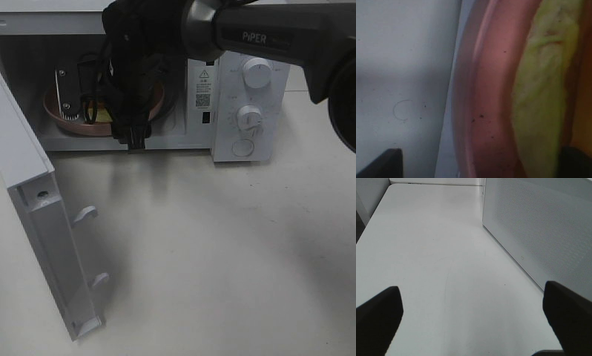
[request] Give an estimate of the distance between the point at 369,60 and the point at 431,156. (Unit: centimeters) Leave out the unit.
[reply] 7.7
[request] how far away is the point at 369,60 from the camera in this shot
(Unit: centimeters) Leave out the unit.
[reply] 18.1
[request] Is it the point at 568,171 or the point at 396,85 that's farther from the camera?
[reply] point at 396,85
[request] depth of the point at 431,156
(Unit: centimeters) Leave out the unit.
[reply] 21.3
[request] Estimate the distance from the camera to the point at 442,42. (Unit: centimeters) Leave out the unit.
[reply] 20.1
